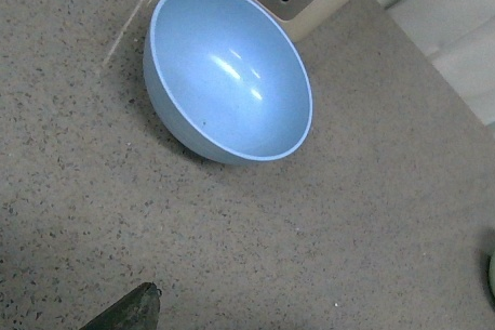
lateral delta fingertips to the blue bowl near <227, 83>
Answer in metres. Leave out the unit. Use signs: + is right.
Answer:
-0.065
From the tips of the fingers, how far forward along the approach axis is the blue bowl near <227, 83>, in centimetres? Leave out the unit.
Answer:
29.0
